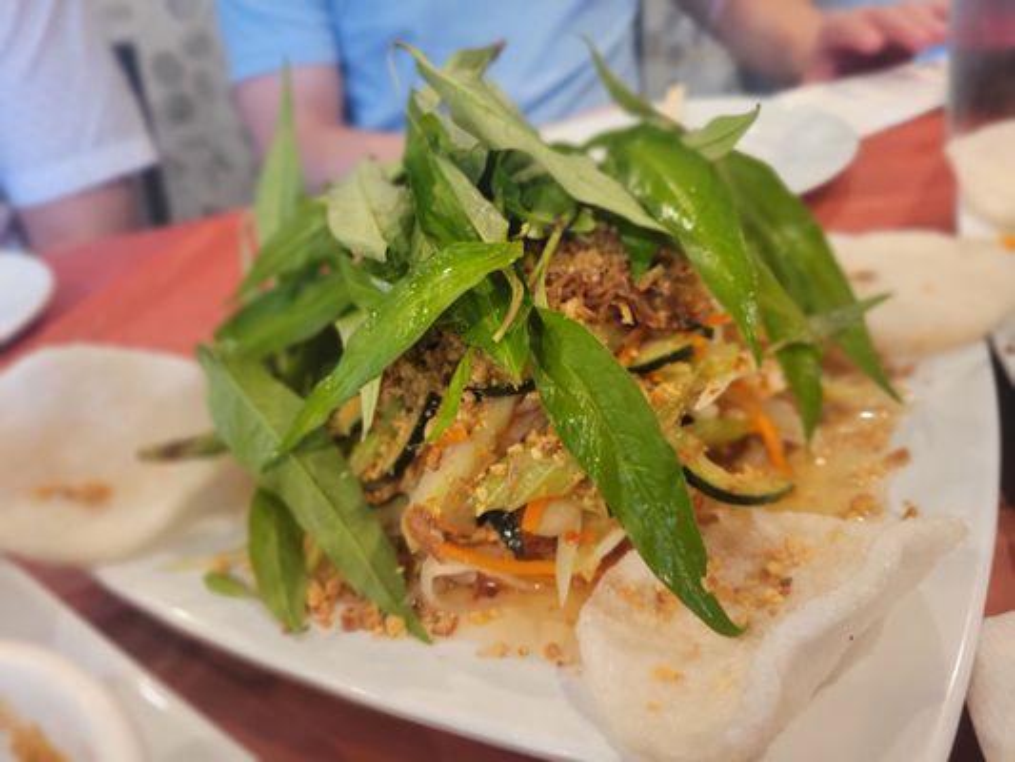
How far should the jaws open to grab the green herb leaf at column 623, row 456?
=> 2.4 centimetres.
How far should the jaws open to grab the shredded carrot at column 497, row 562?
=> 0.5 centimetres.
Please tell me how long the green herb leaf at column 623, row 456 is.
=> 10.4 centimetres.
